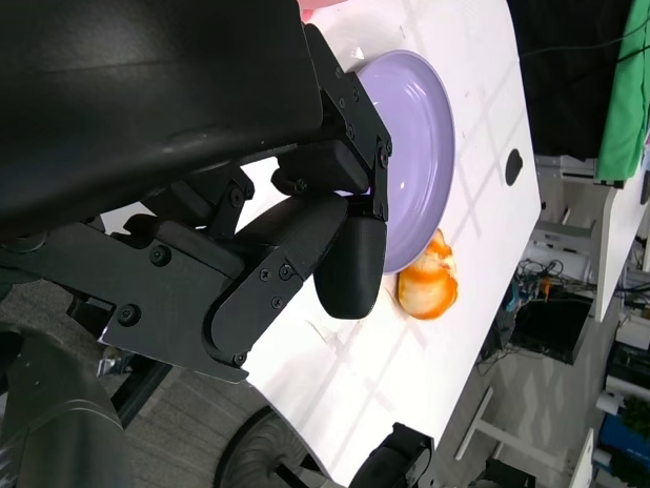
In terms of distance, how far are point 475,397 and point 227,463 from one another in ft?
7.432

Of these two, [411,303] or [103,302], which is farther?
[411,303]

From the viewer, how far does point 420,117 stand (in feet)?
1.394

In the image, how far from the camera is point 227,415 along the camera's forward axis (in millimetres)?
1210

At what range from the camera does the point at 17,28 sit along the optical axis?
0.050 meters

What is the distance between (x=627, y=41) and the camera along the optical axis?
740mm

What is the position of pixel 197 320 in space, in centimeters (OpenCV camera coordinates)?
(-2.7, 1.6, 9.0)

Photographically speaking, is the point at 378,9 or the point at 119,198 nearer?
the point at 119,198

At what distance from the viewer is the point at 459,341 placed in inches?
25.55

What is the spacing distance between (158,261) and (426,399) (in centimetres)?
58.8

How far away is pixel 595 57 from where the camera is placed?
2.577 feet

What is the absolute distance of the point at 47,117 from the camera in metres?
0.053

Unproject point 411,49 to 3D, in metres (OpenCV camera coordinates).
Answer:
(0.085, -0.191, 0.405)

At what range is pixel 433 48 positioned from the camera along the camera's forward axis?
1.421ft

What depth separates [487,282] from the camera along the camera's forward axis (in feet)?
2.266

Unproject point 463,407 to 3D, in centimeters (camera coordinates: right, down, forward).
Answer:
(94.5, 112.0, 283.1)

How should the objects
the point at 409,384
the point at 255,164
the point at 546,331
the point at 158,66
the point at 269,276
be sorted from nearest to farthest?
the point at 158,66
the point at 269,276
the point at 255,164
the point at 409,384
the point at 546,331

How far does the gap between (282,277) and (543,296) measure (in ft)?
10.180

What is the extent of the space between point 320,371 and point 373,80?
27.2 centimetres

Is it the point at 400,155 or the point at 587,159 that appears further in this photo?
the point at 587,159

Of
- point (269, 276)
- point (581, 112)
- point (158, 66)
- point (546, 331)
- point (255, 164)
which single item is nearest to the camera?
point (158, 66)

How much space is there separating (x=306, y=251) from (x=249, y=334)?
0.027 meters

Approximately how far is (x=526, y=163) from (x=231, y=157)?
0.751 m
